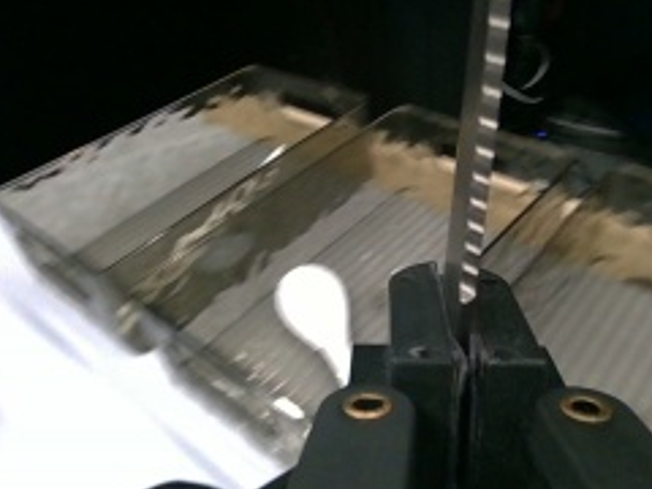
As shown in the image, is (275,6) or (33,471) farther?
(275,6)

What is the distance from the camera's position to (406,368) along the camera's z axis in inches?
2.95

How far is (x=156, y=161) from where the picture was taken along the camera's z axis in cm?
54.6

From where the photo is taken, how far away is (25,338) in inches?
17.47

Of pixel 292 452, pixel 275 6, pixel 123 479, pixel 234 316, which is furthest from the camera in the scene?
pixel 275 6

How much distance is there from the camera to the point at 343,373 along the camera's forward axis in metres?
0.360

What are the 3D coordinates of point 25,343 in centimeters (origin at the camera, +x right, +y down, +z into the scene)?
(-21.3, 7.2, 44.0)

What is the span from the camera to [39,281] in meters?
0.493

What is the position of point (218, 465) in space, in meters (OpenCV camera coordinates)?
(-0.060, 0.125, 0.335)

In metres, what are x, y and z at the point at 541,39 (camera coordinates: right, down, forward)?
(0.645, -0.611, 1.723)

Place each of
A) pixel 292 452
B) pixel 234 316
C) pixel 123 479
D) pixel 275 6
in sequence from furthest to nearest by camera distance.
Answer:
pixel 275 6, pixel 234 316, pixel 123 479, pixel 292 452

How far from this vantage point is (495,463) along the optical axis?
75mm

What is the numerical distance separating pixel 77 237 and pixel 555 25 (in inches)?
65.54

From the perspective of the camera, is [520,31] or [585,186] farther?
[520,31]

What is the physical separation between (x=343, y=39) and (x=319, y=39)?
85 mm

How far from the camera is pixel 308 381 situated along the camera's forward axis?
369 millimetres

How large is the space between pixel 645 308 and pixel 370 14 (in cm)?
127.0

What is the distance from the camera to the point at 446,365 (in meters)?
0.074

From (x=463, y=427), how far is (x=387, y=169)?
0.438 m

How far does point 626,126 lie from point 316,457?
173.3cm

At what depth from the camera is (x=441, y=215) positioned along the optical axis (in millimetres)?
478

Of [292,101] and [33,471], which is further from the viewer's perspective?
[292,101]
